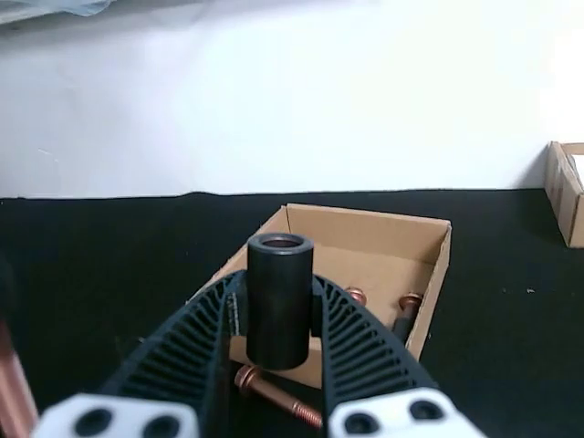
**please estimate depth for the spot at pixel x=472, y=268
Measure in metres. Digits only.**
0.341

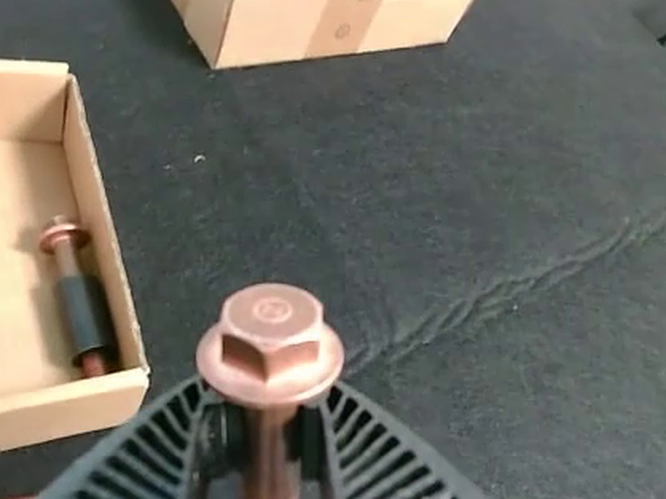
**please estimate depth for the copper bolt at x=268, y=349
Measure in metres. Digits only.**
0.105

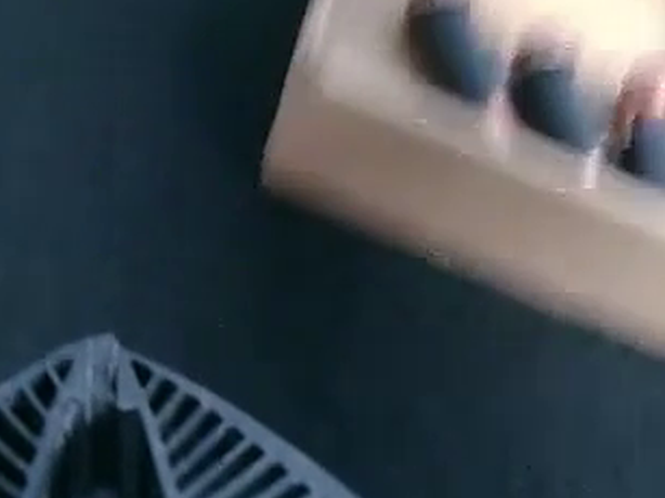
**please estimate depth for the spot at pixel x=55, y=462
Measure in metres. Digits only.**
0.102

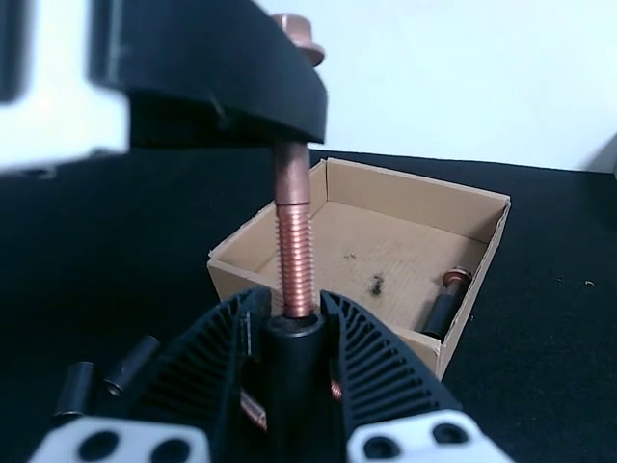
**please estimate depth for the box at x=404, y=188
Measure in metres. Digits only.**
0.344

